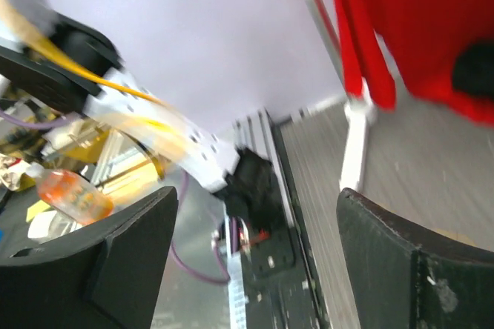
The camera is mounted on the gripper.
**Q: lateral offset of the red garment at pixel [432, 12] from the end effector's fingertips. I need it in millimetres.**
Right: 237 mm.

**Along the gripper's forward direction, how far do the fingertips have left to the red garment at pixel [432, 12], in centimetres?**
34.3 cm.

